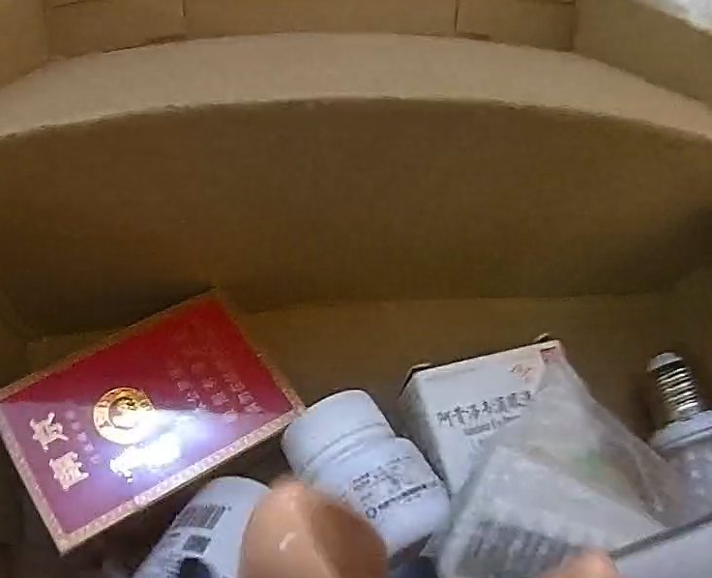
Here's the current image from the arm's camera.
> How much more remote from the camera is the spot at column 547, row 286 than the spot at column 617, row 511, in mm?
Around 75 mm, I think.
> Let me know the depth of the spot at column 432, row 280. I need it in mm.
Estimated at 219 mm.
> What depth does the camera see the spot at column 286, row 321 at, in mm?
It's about 222 mm away.
